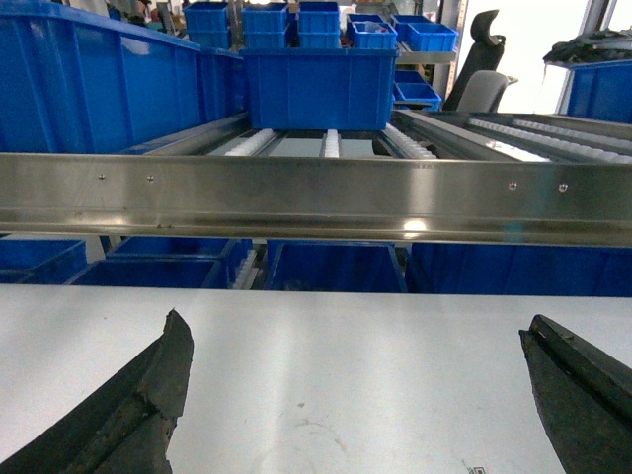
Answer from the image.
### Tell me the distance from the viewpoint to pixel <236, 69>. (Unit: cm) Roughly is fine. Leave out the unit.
95

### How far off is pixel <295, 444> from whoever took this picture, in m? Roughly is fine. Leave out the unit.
0.34

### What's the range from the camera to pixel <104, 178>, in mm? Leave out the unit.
461

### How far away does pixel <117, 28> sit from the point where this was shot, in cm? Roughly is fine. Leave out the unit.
50

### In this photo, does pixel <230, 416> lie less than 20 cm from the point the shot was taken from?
no

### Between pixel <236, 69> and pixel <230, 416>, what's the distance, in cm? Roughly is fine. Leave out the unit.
82

